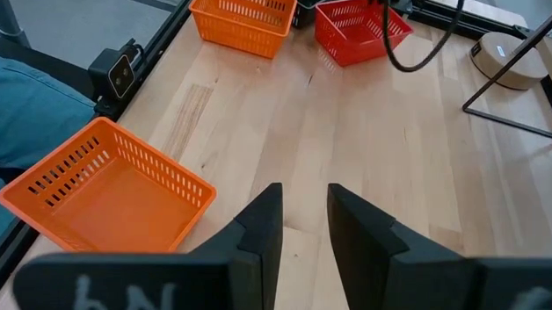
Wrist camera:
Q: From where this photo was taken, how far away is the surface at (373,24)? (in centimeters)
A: 57.6
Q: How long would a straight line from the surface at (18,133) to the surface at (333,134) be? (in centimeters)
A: 42.3
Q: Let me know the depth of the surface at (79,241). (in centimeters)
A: 26.9
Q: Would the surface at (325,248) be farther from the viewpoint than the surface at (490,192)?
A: No.
